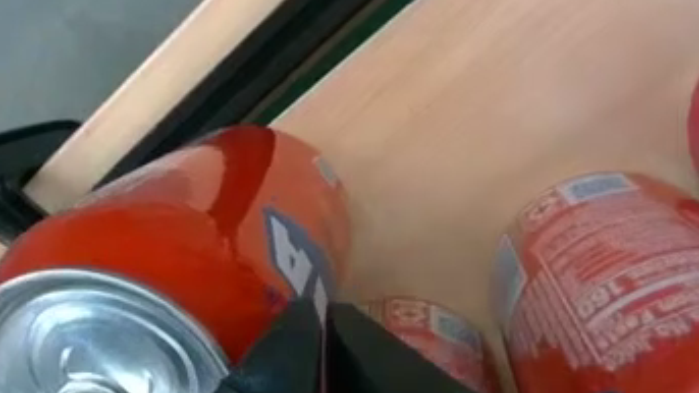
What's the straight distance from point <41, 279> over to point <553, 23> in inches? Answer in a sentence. I get 6.2 inches.
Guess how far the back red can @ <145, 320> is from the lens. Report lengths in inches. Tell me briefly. Roughly 3.9 inches from the viewpoint.
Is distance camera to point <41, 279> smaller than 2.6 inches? no
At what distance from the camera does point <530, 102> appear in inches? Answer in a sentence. Its depth is about 8.0 inches.
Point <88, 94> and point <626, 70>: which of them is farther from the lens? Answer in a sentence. Point <88, 94> is more distant.
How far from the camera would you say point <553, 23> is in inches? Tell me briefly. 7.8 inches, roughly.
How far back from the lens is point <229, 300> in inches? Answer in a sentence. I'd say 4.2 inches.
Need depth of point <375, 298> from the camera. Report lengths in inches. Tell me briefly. 8.8 inches.
